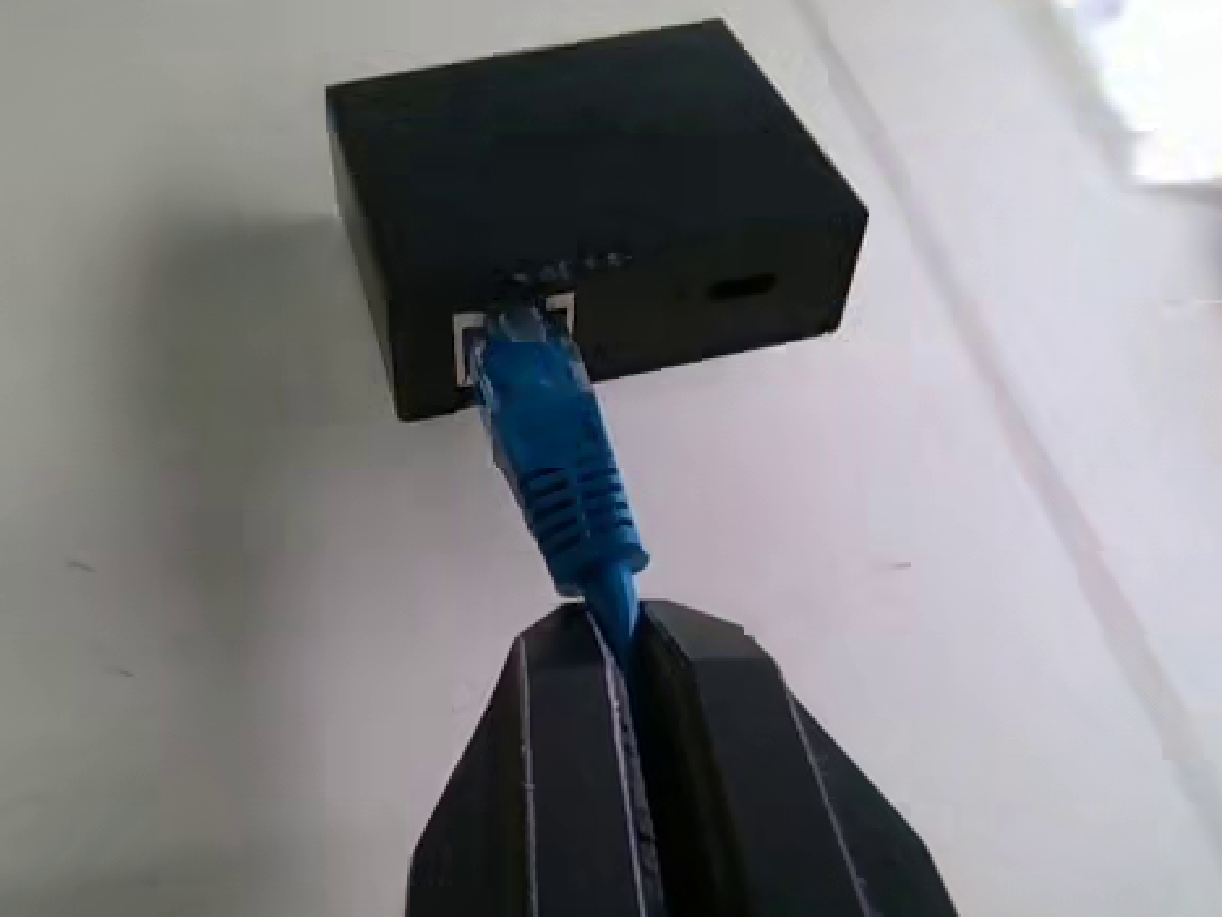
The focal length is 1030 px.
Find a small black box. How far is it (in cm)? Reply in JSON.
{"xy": [630, 181], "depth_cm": 13.7}
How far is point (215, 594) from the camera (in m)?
0.144
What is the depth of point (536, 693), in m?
0.076
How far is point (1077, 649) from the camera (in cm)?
14.9
